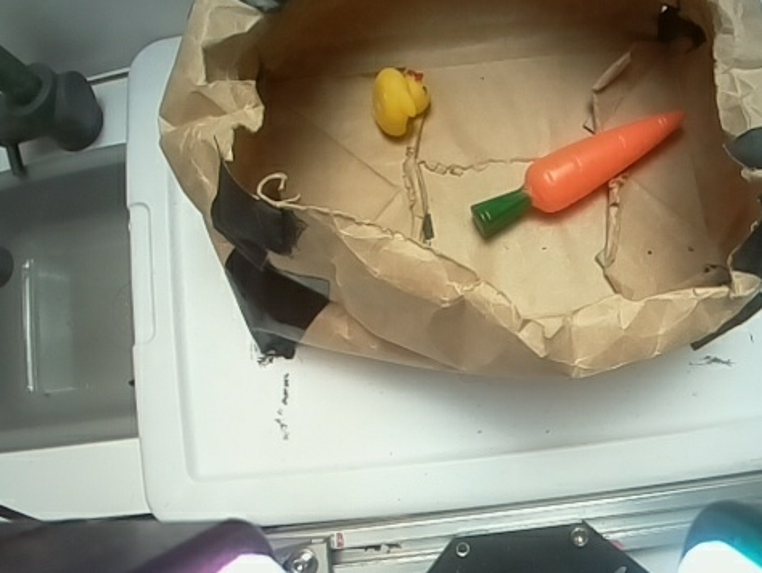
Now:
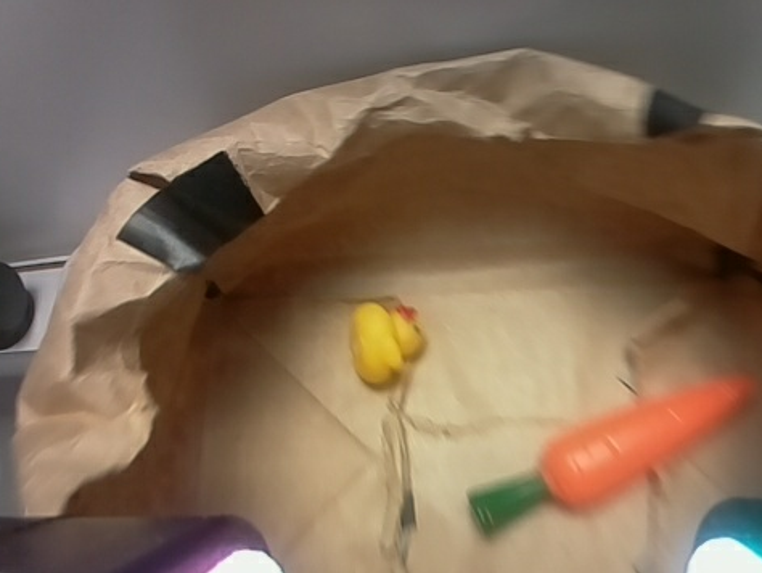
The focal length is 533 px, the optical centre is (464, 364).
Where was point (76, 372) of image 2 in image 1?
[207, 82]
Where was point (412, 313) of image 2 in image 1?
[420, 76]
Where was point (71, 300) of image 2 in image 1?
[198, 32]
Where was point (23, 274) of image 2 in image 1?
[93, 86]
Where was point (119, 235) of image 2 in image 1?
out of view
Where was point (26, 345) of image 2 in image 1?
[101, 143]
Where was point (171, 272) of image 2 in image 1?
[260, 14]
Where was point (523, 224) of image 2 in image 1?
[503, 3]
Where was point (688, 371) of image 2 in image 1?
[636, 114]
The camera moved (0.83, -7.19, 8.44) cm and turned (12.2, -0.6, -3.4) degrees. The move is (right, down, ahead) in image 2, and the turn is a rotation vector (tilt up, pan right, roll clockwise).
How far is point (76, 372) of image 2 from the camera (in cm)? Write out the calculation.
In image 1: (207, 82)
Lens distortion: too large to triangulate
Depth: about 13.1 cm
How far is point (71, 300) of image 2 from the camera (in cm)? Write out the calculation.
In image 1: (198, 32)
Lens distortion: too large to triangulate
Depth: about 13.2 cm
